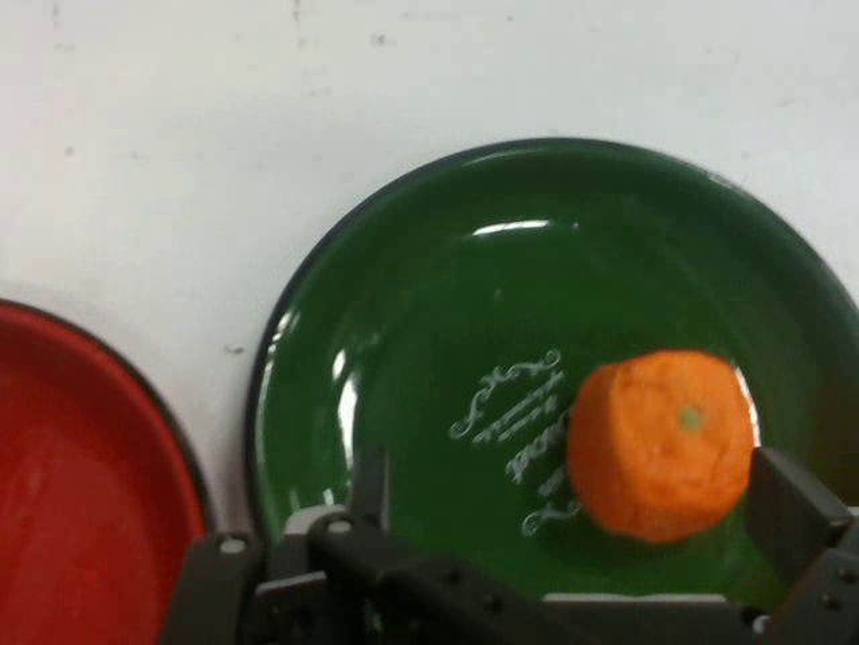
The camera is 30.3 cm above the table.
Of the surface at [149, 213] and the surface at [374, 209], the surface at [149, 213] is lower.
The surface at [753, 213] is 2.6 cm above the table.
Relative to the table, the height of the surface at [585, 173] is 2.3 cm.
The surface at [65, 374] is 2.3 cm above the table.
